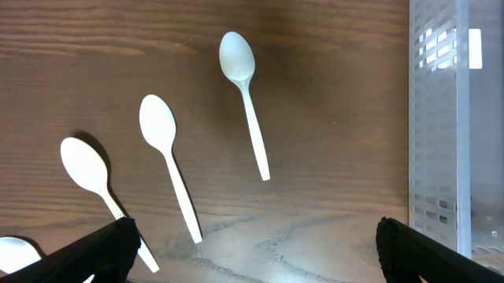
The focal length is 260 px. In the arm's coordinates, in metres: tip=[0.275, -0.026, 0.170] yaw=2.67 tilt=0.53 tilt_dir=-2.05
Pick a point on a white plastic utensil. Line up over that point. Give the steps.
White plastic utensil: pixel (235, 51)
Going straight down, the gripper lands at: (251, 186)
Gap right in the image ~ -0.020 m
Gap up in the image ~ 0.148 m
Image right, in the arm's axes = (cos(yaw), sin(yaw)) = (cos(2.67), sin(2.67)) = (-0.891, 0.454)
Image up, in the arm's axes = (-sin(yaw), cos(yaw)) = (-0.454, -0.891)
Move = gap right * image right + gap up * image up = -0.020 * (-0.891, 0.454) + 0.148 * (-0.454, -0.891) = (-0.049, -0.141) m
Target = tip + move = (0.275, -0.026) + (-0.049, -0.141) = (0.226, -0.167) m
Distance to move = sqrt((-0.049)**2 + (-0.141)**2) = 0.149 m
Lined up to begin with (within 0.02 m)? 0.149 >= 0.02, so no
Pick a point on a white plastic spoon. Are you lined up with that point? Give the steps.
White plastic spoon: pixel (83, 161)
Going straight down, the gripper lands at: (251, 186)
Gap right in the image ~ -0.180 m
Gap up in the image ~ 0.026 m
Image right, in the arm's axes = (cos(yaw), sin(yaw)) = (cos(2.67), sin(2.67)) = (-0.891, 0.454)
Image up, in the arm's axes = (-sin(yaw), cos(yaw)) = (-0.454, -0.891)
Move = gap right * image right + gap up * image up = -0.180 * (-0.891, 0.454) + 0.026 * (-0.454, -0.891) = (0.149, -0.105) m
Target = tip + move = (0.275, -0.026) + (0.149, -0.105) = (0.424, -0.131) m
Distance to move = sqrt(0.149**2 + (-0.105)**2) = 0.182 m
Lined up (within 0.02 m)? 0.182 >= 0.02, so no
